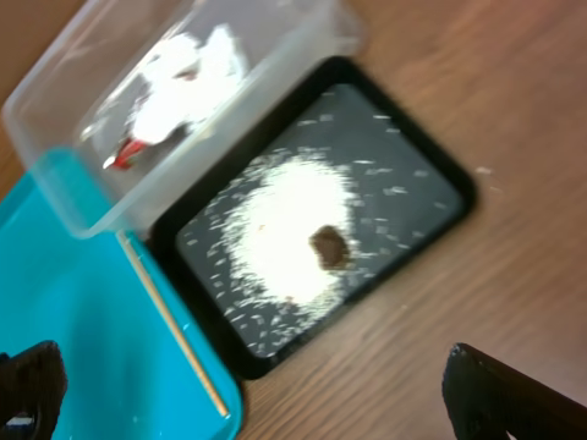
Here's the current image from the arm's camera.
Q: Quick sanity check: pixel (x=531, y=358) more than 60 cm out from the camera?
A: No
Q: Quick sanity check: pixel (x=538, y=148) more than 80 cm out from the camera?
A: No
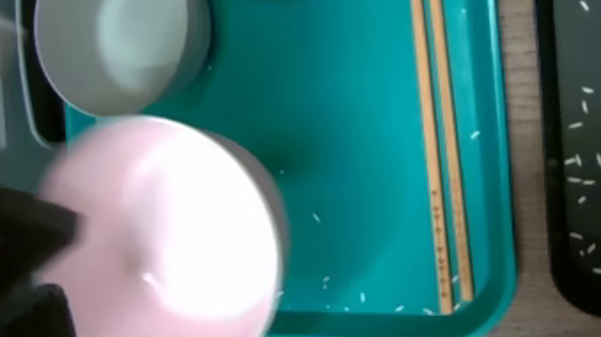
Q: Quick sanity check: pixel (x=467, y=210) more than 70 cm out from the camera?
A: No
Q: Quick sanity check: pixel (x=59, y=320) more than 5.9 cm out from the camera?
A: Yes
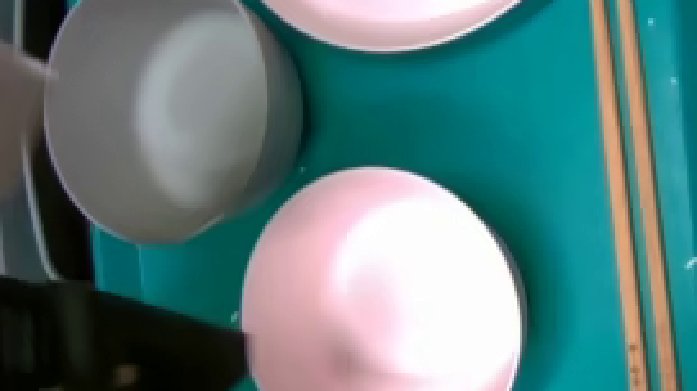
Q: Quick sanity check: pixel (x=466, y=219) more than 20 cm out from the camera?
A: Yes
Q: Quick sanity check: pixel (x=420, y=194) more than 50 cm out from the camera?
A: No
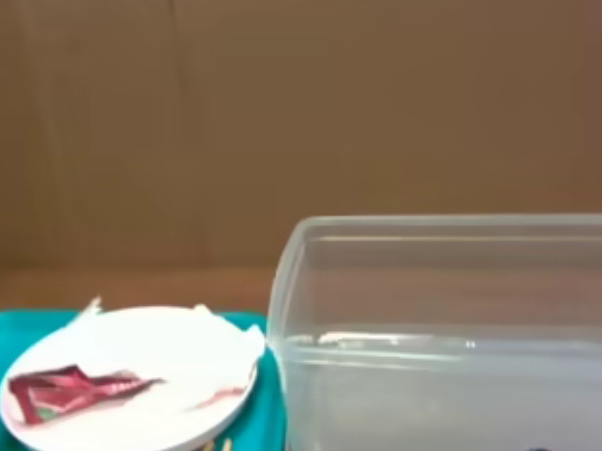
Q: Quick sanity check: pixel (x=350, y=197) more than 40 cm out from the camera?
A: Yes
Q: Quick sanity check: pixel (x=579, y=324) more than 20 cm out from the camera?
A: Yes
